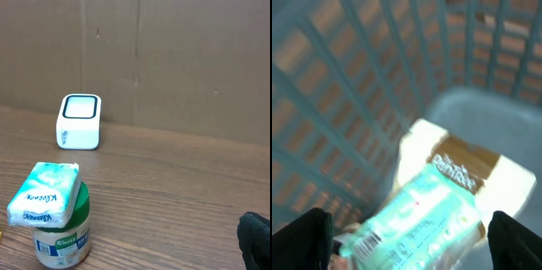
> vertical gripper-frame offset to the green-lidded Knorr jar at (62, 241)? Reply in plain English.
The gripper's vertical error to the green-lidded Knorr jar at (62, 241), expressed in its own frame, is 133mm down.
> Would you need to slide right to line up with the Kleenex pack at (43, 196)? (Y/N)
N
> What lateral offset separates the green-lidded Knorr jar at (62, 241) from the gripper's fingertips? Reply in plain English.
Centering the tool tip on the green-lidded Knorr jar at (62, 241) calls for a sideways translation of 62mm to the left.
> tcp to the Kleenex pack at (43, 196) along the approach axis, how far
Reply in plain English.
The forward offset of the Kleenex pack at (43, 196) from the gripper's fingertips along the gripper's pointing direction is 103mm.
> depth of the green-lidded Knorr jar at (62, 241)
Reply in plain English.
The distance between the lens and the green-lidded Knorr jar at (62, 241) is 249mm.
